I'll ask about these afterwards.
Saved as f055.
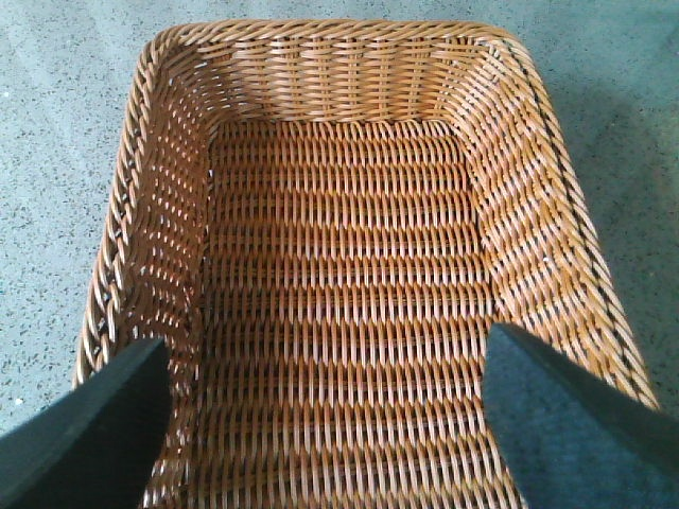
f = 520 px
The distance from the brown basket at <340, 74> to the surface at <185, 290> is 17.3cm.
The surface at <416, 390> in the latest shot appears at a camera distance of 28.1cm.
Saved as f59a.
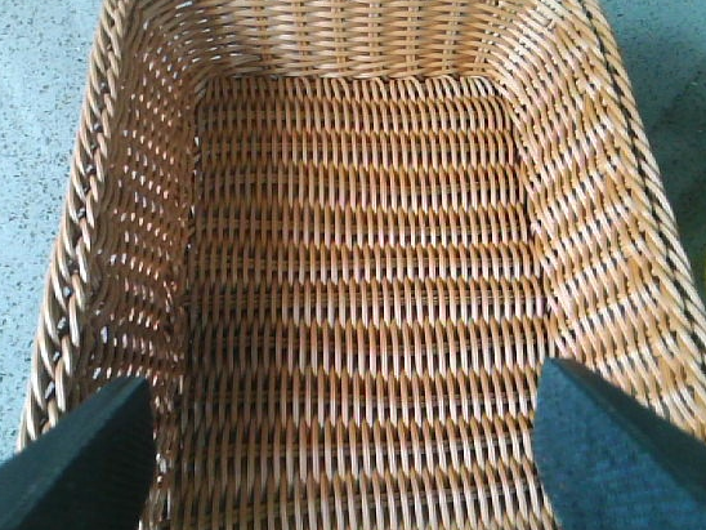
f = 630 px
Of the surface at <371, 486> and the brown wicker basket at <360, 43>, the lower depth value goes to the surface at <371, 486>.
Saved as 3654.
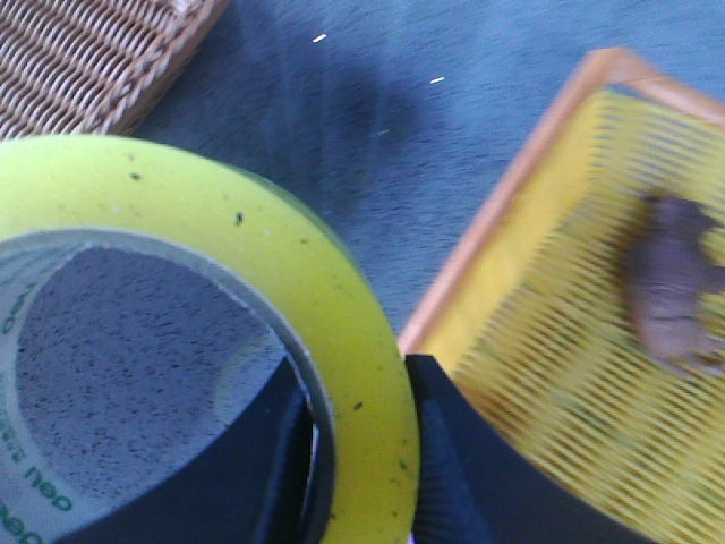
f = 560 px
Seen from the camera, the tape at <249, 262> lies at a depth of 8.2cm.
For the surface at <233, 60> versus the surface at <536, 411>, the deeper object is the surface at <233, 60>.
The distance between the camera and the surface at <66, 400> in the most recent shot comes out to 32.0cm.
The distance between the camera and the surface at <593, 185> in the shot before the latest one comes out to 28.8cm.
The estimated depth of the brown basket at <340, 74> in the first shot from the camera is 35.0cm.
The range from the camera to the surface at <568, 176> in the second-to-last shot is 30.3cm.
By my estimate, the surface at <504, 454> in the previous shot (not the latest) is 27.2cm from the camera.
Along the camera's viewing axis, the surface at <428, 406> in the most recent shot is 8.9cm out.
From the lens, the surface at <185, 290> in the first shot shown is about 29.1cm away.
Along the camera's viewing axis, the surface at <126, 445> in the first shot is 8.6cm out.
